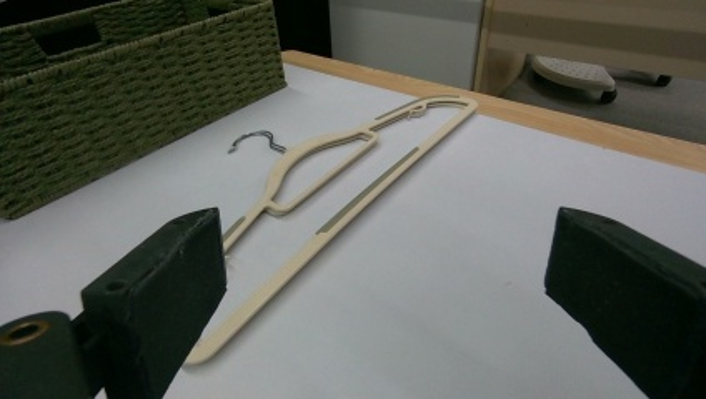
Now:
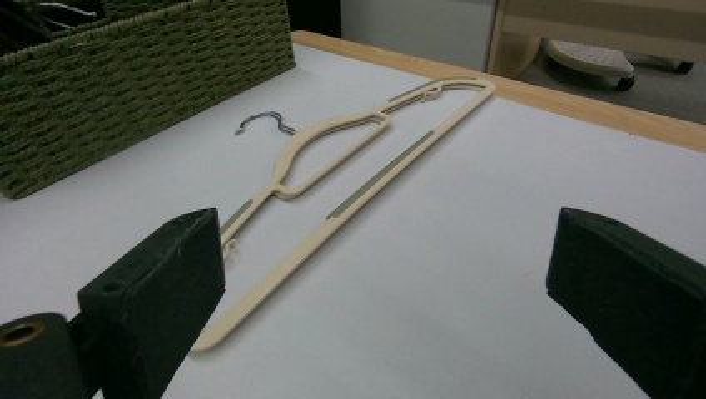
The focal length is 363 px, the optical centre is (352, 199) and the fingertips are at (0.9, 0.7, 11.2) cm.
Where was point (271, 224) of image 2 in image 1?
[263, 240]
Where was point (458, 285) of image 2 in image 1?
[446, 294]
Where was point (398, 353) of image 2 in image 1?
[390, 359]
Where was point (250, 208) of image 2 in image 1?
[242, 225]
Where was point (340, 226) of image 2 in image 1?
[329, 241]
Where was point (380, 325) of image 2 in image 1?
[371, 333]
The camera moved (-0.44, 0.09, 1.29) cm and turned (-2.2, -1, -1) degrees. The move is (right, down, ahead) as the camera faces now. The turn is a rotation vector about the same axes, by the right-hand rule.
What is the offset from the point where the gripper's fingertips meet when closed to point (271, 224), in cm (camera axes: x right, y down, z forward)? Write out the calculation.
Match in image 1: (263, 240)
Lens distortion: small
Without the rotation = (263, 240) rotated by (2.2, 1, 1) degrees = (269, 224)
Parallax in x = 269 - 271 = -2 px, too small to triangulate
Estimated depth ~ 30.2 cm
Right of the camera = (x - centre x) * depth / focal length = (271 - 352) * 30.2 / 363 = -6.7 cm
Down from the camera = (y - centre y) * depth / focal length = (224 - 199) * 30.2 / 363 = 2.1 cm
From the fingertips = (right, down, depth) - fingertips = (-6.7, 2.1, 30.2) - (0.9, 0.7, 11.2) = (-7.6, 1.4, 19.0) cm
Is that point where the fingertips would close? no
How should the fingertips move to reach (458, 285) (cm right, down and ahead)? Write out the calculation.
Match in image 1: (446, 294)
Lens distortion: small
Without the rotation = (446, 294) rotated by (2.2, 1, 1) degrees = (450, 281)
Parallax in x = 450 - 458 = -8 px, too small to triangulate
Estimated depth ~ 24.5 cm
Right of the camera = (x - centre x) * depth / focal length = (458 - 352) * 24.5 / 363 = 7.2 cm
Down from the camera = (y - centre y) * depth / focal length = (285 - 199) * 24.5 / 363 = 5.8 cm
From the fingertips = (right, down, depth) - fingertips = (7.2, 5.8, 24.5) - (0.9, 0.7, 11.2) = (6.3, 5.1, 13.3) cm
Is that point where the fingertips would close? no
